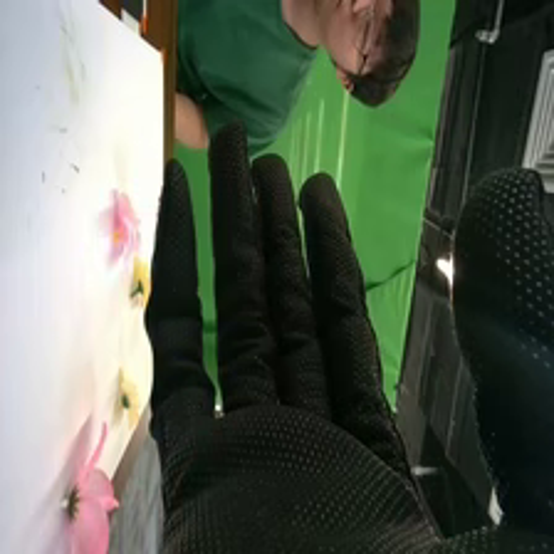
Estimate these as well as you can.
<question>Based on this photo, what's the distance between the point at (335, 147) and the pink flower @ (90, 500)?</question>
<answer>1269 mm</answer>
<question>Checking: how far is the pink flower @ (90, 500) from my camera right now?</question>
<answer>243 mm</answer>
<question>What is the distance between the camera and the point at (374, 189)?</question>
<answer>1362 mm</answer>
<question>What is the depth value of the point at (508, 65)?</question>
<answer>1878 mm</answer>
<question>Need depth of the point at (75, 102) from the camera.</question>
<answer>230 mm</answer>
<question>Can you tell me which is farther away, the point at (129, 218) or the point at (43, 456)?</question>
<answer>the point at (129, 218)</answer>
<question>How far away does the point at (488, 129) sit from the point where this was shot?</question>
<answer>2021 mm</answer>
